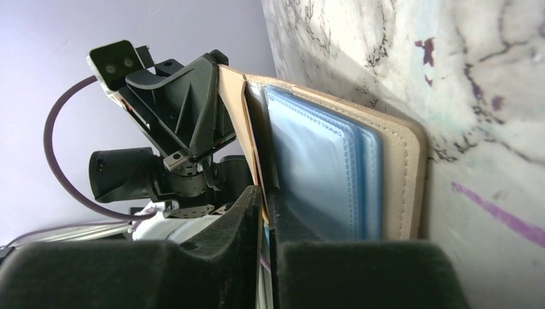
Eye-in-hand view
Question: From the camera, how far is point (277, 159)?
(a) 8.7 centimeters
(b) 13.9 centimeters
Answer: b

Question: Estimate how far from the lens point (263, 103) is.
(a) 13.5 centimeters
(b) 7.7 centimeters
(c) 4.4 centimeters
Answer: a

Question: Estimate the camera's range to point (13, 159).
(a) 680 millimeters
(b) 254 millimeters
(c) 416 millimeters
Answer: a

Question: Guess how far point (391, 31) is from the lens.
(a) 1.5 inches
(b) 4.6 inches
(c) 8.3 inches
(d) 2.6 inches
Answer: d

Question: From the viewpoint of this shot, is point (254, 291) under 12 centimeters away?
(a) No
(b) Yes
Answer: b

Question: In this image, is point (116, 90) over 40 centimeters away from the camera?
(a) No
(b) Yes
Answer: a

